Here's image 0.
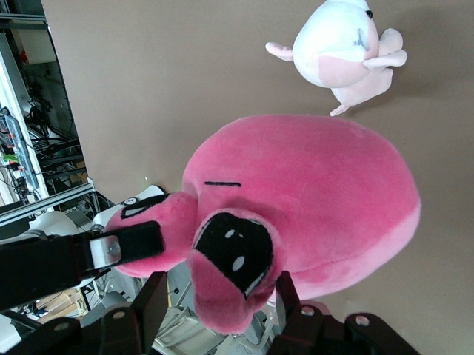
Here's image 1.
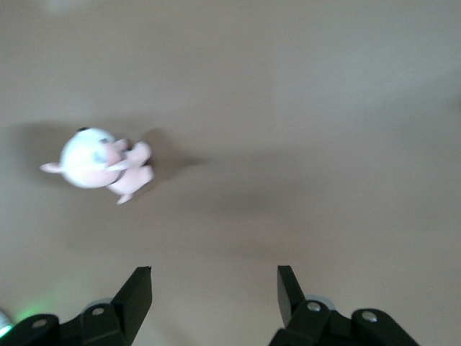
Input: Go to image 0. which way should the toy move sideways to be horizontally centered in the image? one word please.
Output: Left.
